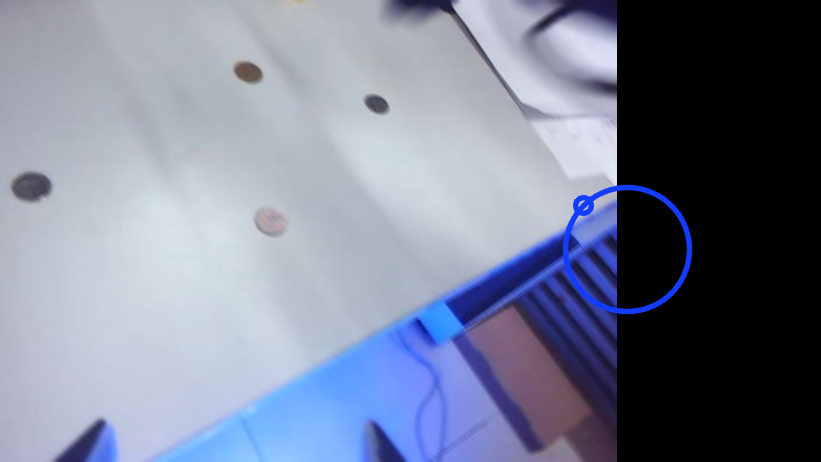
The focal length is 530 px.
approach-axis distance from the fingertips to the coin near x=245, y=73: 31.8cm.
